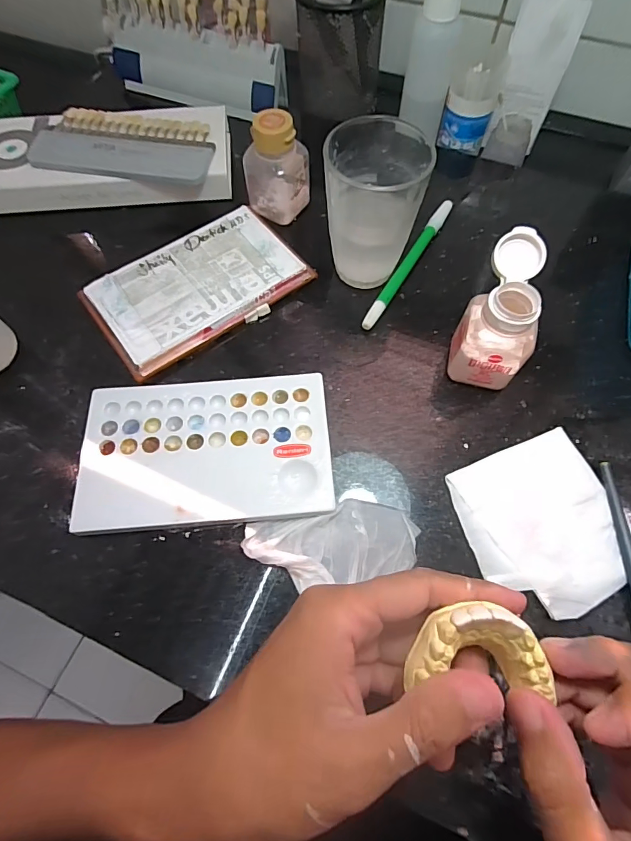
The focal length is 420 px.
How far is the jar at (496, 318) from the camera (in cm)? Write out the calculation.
Opposite edges: (532, 227), (458, 383)
Actual size: about 11.0 cm
Size in pixels = sqrt((532 - 458)^2 + (383 - 227)^2) = 173 px
Distance = focal length * actual size / size in pixels = 420 * 11.0 / 173 = 26.7 cm
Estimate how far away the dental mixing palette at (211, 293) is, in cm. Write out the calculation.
Opposite edges: (106, 338), (282, 240)
Actual size: about 15.1 cm
Size in pixels = sqrt((282 - 106)^2 + (338 - 240)^2) = 201 px
Distance = focal length * actual size / size in pixels = 420 * 15.1 / 201 = 31.6 cm
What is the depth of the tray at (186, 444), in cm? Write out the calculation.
Opposite edges: (79, 463), (330, 444)
Actual size: about 15.9 cm
Size in pixels = sqrt((330 - 79)^2 + (463 - 444)^2) = 252 px
Distance = focal length * actual size / size in pixels = 420 * 15.9 / 252 = 26.5 cm
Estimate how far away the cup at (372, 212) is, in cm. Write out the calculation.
Opposite edges: (376, 115), (376, 288)
Actual size: about 12.2 cm
Size in pixels = 288 - 115 = 173 px
Distance = focal length * actual size / size in pixels = 420 * 12.2 / 173 = 29.6 cm
